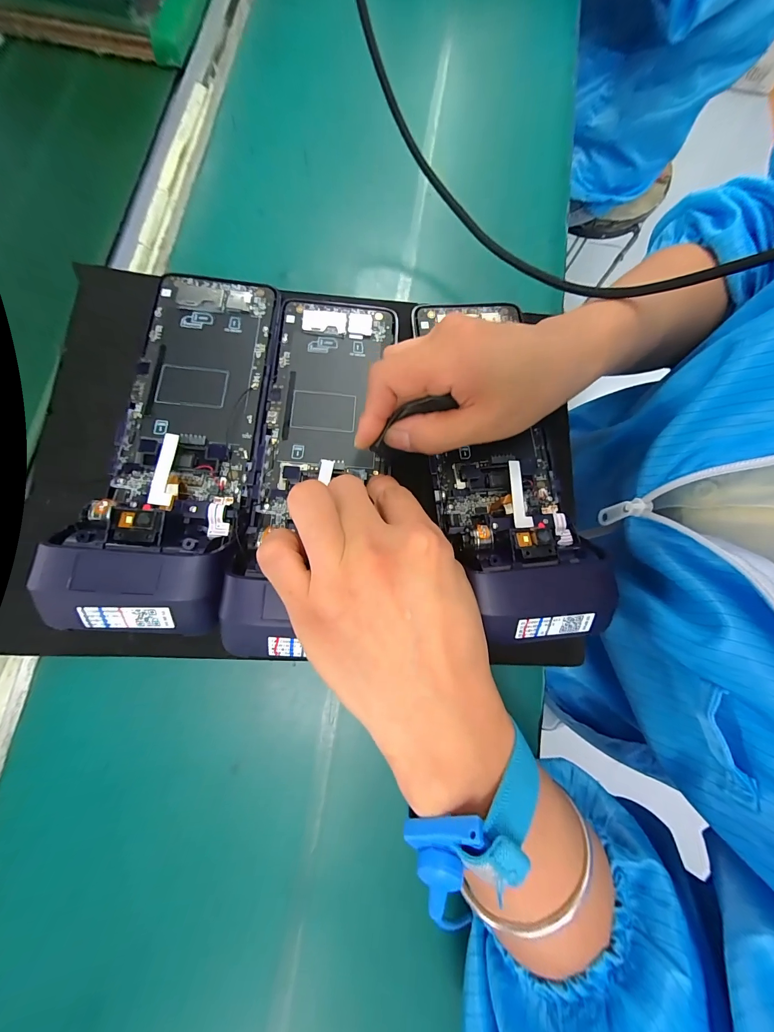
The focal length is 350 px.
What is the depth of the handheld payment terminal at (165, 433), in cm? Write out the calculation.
Opposite edges: (192, 277), (115, 632)
Real size: about 21.1 cm
Size in pixels = sqrt((192 - 115)^2 + (632 - 277)^2) = 363 px
Distance = focal length * real size / size in pixels = 350 * 21.1 / 363 = 20.3 cm
